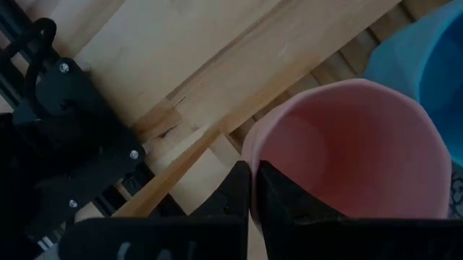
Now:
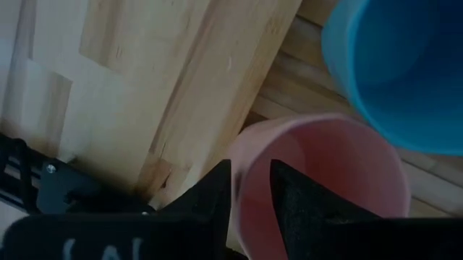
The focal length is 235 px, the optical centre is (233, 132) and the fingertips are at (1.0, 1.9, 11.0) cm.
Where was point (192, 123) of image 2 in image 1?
[222, 88]
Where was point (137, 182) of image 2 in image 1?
[138, 121]
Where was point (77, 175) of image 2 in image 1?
[88, 87]
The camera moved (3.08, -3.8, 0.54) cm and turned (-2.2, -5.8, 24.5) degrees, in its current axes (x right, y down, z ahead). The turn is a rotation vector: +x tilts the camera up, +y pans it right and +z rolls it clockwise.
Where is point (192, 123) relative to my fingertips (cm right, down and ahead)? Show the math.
Match in image 1: (222, 88)
Lens distortion: small
With the camera's turn undone = (222, 88) rotated by (2.2, 5.8, -24.5) degrees = (226, 83)
Shift in y = 83 - 123 = -40 px
Pixels from centre = 83 - 132 = -49 px
Depth = (focal length × move down - pixels from centre × move ahead) / shift = (235 × (-3.8) - (-49) × 0.54) / (-40) = (-893 - (-26.46)) / (-40) = -866.54 / (-40) = 21.7 cm
Right of the camera = (x - centre x) × depth / focal length = (192 - 233) × 21.7 / 235 = -3.8 cm
Down from the camera = (y - centre y) × depth / focal length = (123 - 132) × 21.7 / 235 = -0.8 cm
Offset = (right, down, depth) - fingertips = (-3.8, -0.8, 21.7) - (1.0, 1.9, 11.0) = (-4.8, -2.7, 10.7) cm
Between the fingers? no
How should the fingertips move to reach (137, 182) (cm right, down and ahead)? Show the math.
Match in image 1: (138, 121)
Lens distortion: small
With the camera's turn undone = (138, 121) rotated by (2.2, 5.8, -24.5) degrees = (166, 147)
Shift in y = 147 - 182 = -35 px
Pixels from centre = 147 - 132 = 15 px
Depth = (focal length × move down - pixels from centre × move ahead) / shift = (235 × (-3.8) - 15 × 0.54) / (-35) = (-893 - 8.1) / (-35) = -901.1 / (-35) = 25.7 cm
Right of the camera = (x - centre x) × depth / focal length = (137 - 233) × 25.7 / 235 = -10.5 cm
Down from the camera = (y - centre y) × depth / focal length = (182 - 132) × 25.7 / 235 = 5.5 cm
Offset = (right, down, depth) - fingertips = (-10.5, 5.5, 25.7) - (1.0, 1.9, 11.0) = (-11.5, 3.6, 14.7) cm
Between the fingers? no
